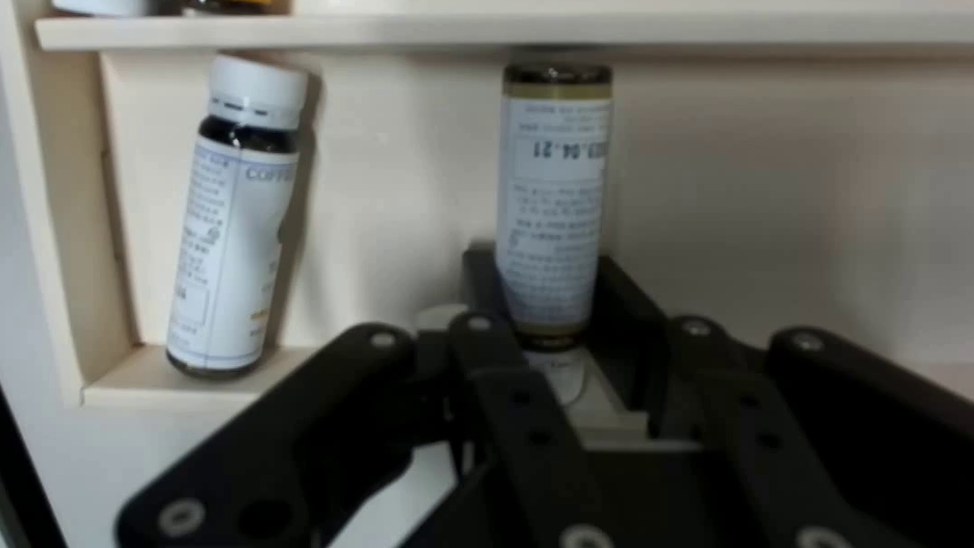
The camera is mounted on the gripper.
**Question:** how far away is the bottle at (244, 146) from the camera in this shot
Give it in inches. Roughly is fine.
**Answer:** 6 inches.

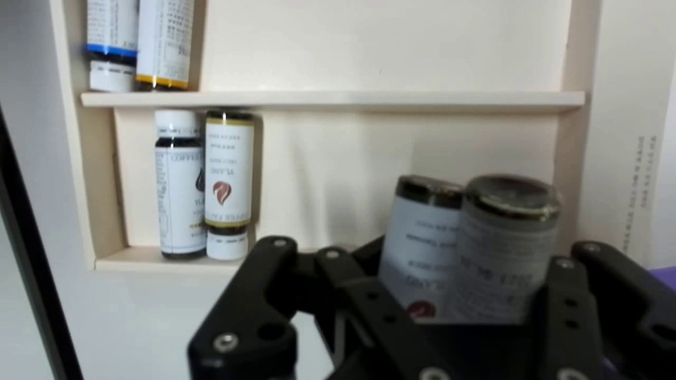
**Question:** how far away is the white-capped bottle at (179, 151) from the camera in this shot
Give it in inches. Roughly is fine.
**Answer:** 8 inches.

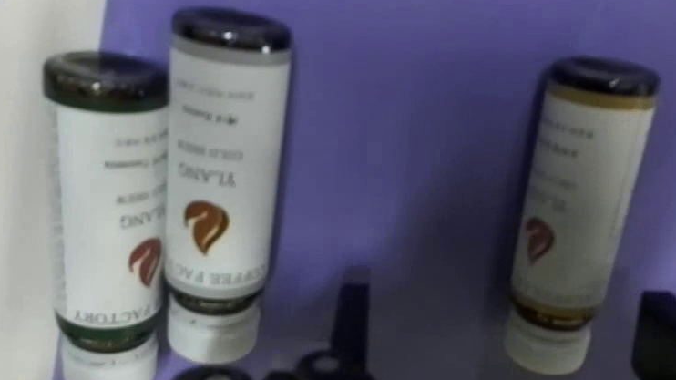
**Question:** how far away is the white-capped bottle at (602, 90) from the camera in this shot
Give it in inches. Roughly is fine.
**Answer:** 6 inches.

